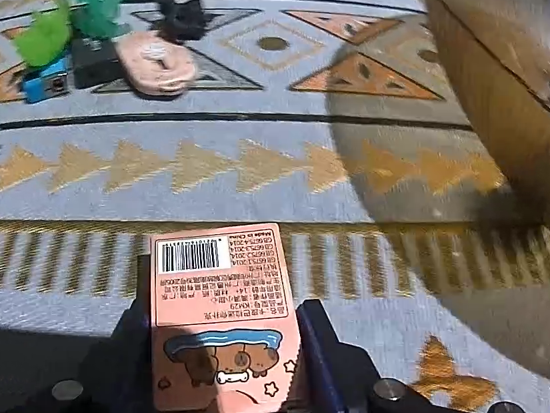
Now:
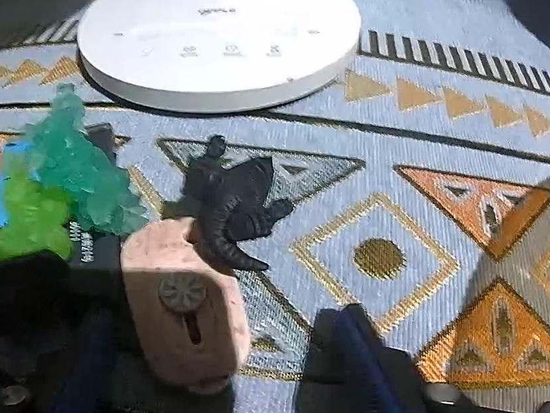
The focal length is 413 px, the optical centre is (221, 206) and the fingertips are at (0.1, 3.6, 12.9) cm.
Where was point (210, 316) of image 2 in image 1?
[172, 59]
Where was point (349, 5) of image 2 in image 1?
out of view
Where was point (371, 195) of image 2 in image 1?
[266, 21]
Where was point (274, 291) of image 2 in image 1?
[208, 58]
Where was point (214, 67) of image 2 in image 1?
out of view
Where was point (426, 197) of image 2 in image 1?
[303, 21]
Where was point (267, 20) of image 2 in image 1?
out of view
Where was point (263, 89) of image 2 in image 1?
out of view
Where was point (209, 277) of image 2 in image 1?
[170, 45]
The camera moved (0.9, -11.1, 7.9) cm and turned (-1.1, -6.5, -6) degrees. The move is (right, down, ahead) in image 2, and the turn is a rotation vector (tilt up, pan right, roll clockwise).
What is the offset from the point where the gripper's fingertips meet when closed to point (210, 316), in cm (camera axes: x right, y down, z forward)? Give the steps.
Match in image 1: (172, 59)
Lens distortion: small
Without the rotation = (172, 59) rotated by (1.1, 6.5, 6) degrees = (235, 49)
Shift in y = 49 - 316 = -267 px
Pixels from centre = 49 - 206 = -157 px
Depth = (focal length × move down - pixels from centre × move ahead) / shift = (413 × (-11.1) - (-157) × 7.9) / (-267) = (-4584.3 - (-1240.3)) / (-267) = -3344 / (-267) = 12.5 cm
Right of the camera = (x - centre x) × depth / focal length = (210 - 221) × 12.5 / 413 = -0.3 cm
Down from the camera = (y - centre y) × depth / focal length = (316 - 206) × 12.5 / 413 = 3.3 cm
From the fingertips = (right, down, depth) - fingertips = (-0.3, 3.3, 12.5) - (0.1, 3.6, 12.9) = (-0.4, -0.3, -0.4) cm
Would the fingertips close on that exact spot? yes
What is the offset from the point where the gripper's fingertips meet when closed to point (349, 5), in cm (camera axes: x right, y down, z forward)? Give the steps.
Match in image 1: out of view, so can't triangulate
Estimated depth ≈ 20.5 cm
Right of the camera ≈ 7.2 cm
Down from the camera ≈ -11.3 cm
From the fingertips = (right, down, depth) - fingertips = (7.2, -11.3, 20.5) - (0.1, 3.6, 12.9) = (7.1, -14.9, 7.6) cm
Would the fingertips close on that exact spot? no
